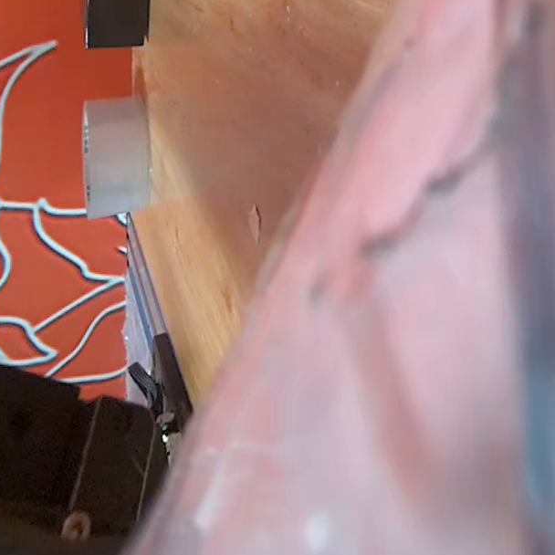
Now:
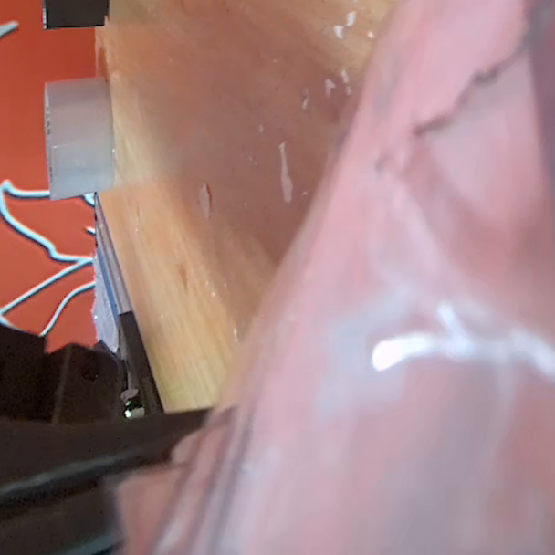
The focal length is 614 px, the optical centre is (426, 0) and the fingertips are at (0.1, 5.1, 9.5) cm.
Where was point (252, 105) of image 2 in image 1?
[309, 127]
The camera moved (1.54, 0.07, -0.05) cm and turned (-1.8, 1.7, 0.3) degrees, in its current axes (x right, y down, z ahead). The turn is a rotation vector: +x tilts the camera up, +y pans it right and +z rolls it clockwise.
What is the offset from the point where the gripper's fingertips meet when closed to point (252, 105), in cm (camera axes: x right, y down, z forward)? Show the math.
In image 1: (309, 127)
Lens distortion: small
With the camera's turn undone = (309, 127) rotated by (1.8, -1.7, -0.3) degrees = (291, 108)
Disparity in x = 291 - 252 = 39 px
Pixels from centre = 291 - 426 = -135 px
Depth = (focal length * move right - pixels from centre * move ahead) / disparity = (614 * 1.54 - (-135) * (-0.05)) / 39 = (945.56 - 6.75) / 39 = 938.81 / 39 = 24.1 cm
Right of the camera ~ -6.8 cm
Down from the camera ~ 3.8 cm
From the fingertips = (right, down, depth) - fingertips = (-6.8, 3.8, 24.1) - (0.1, 5.1, 9.5) = (-6.9, -1.3, 14.6) cm
Between the fingers? no
